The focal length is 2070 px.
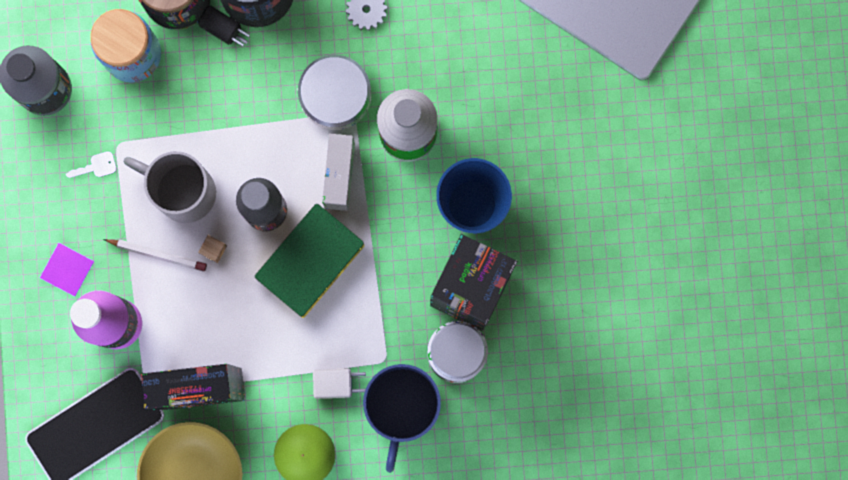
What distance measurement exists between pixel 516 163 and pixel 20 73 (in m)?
0.580

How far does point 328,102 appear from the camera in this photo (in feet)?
7.867

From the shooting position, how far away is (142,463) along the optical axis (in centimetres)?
237.4

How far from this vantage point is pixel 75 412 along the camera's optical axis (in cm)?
239.6

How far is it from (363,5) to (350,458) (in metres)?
0.530

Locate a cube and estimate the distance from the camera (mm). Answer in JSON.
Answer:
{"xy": [212, 248], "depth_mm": 2394}

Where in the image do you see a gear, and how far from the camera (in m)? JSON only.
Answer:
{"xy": [366, 17], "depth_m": 2.432}

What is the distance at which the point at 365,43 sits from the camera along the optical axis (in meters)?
2.442

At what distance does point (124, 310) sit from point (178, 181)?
212 mm

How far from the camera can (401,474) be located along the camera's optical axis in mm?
2398

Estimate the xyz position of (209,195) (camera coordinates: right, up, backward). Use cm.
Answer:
(-24.4, 5.1, -235.9)

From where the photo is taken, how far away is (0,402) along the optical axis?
3.116m

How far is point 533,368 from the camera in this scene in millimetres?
2409

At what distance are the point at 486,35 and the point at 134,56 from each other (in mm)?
417

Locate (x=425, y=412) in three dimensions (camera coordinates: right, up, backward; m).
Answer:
(0.002, -0.200, -2.401)

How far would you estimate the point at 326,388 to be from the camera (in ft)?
7.821
